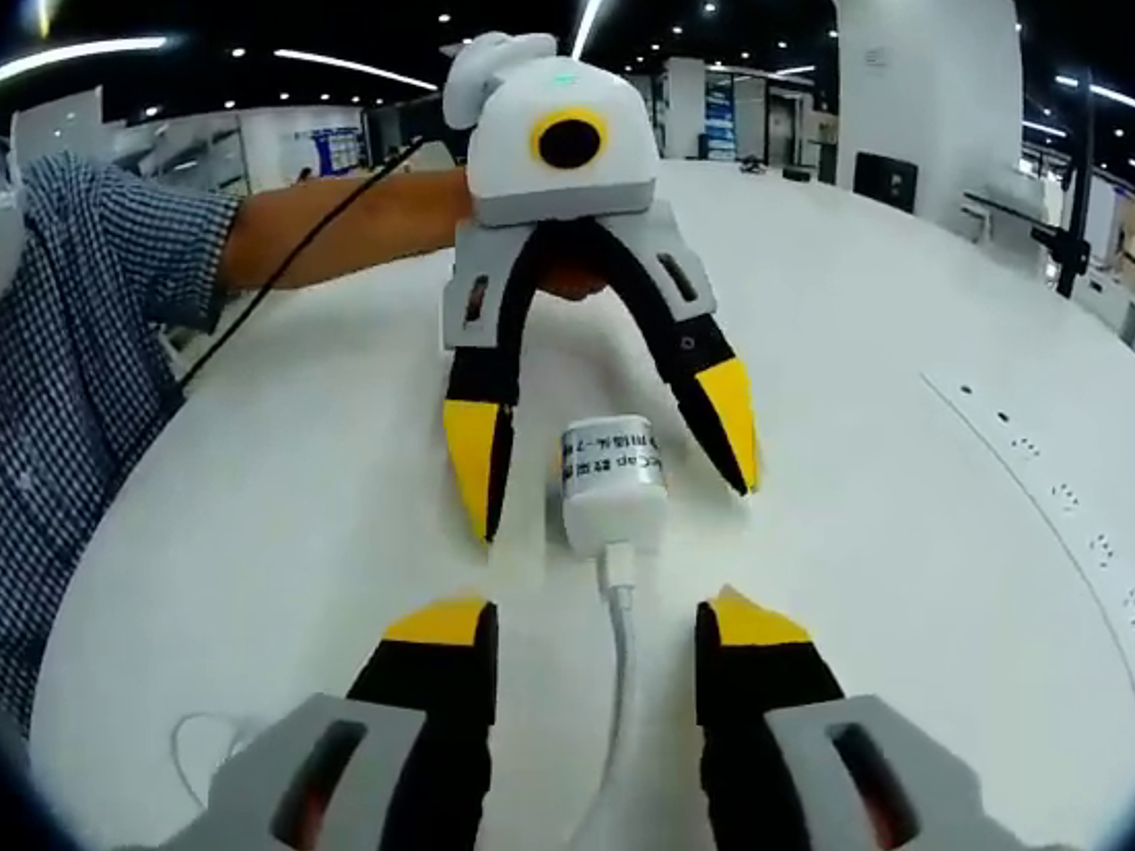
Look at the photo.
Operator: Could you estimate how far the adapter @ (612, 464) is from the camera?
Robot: 14 centimeters
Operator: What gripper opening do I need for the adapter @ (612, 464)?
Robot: 3 centimeters
